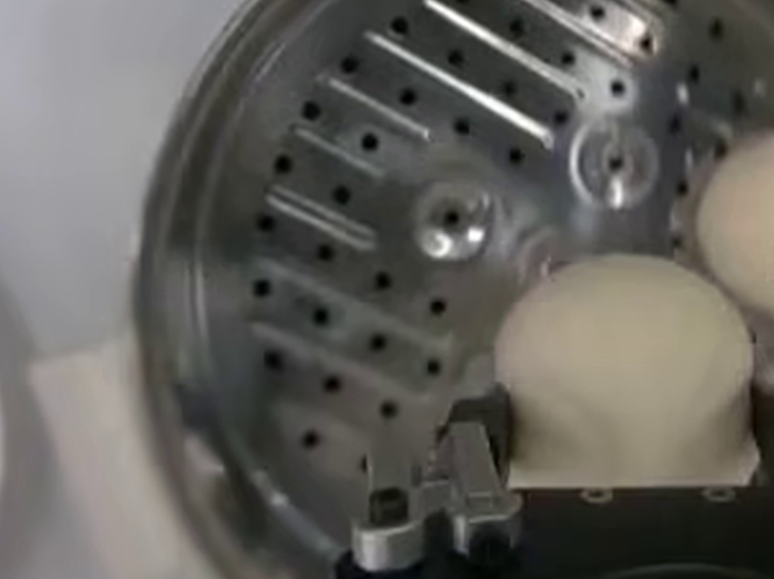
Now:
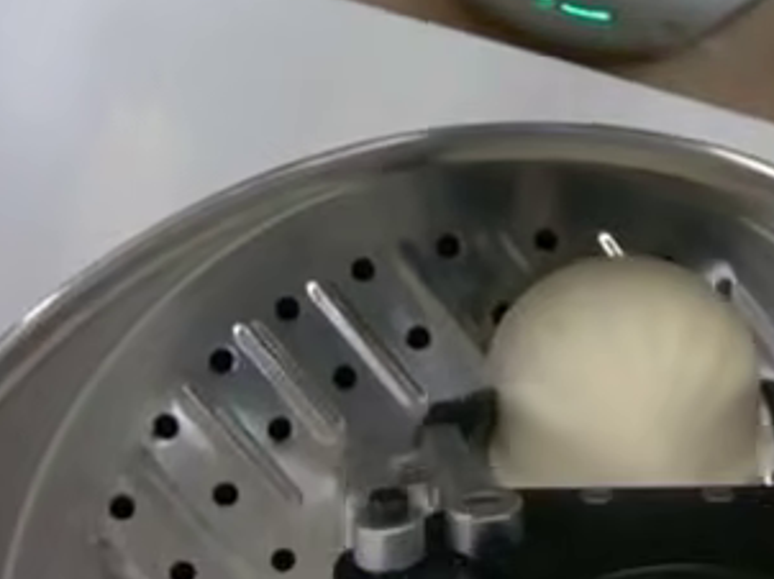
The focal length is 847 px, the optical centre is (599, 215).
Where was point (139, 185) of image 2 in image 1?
[140, 132]
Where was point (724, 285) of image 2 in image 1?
out of view
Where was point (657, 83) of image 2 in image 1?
out of view
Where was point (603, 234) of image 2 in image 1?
out of view
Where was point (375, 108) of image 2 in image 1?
hidden
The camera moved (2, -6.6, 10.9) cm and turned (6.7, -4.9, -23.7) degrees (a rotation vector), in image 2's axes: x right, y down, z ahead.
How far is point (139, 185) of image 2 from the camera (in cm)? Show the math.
Same point in image 1: (140, 132)
Lens distortion: small
With the camera's turn undone = (140, 132) rotated by (-6.7, 4.9, 23.7) degrees = (282, 76)
Disparity in x = 282 - 139 = 143 px
Pixels from centre = 282 - 599 = -317 px
Depth = (focal length * move right - pixels from centre * move ahead) / disparity = (847 * 2 - (-317) * 10.9) / 143 = (1694 - (-3455.3)) / 143 = 5149.3 / 143 = 36.0 cm
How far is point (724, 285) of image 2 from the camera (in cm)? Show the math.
Same point in image 1: out of view, so can't triangulate
Estimated depth ~ 25.4 cm
